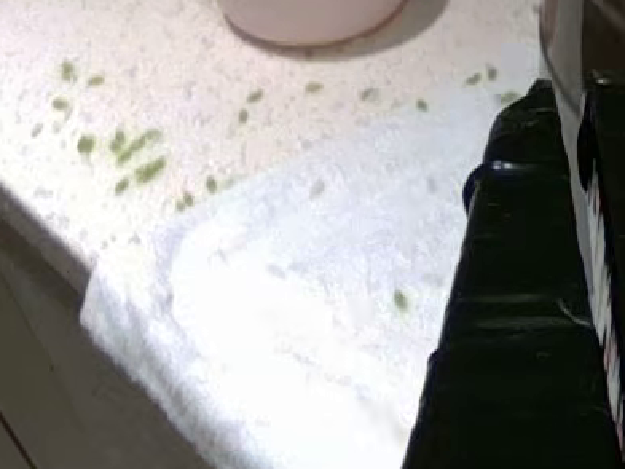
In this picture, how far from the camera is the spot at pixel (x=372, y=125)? 46.9 centimetres.
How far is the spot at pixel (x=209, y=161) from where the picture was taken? 47.4 centimetres, roughly.
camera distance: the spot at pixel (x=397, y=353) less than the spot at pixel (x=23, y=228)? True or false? True.
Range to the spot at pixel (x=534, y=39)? That's 49.6 centimetres.
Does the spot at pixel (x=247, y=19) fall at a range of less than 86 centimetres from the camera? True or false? True.
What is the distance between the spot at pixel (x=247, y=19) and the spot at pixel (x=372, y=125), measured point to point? My estimate is 9.2 centimetres.
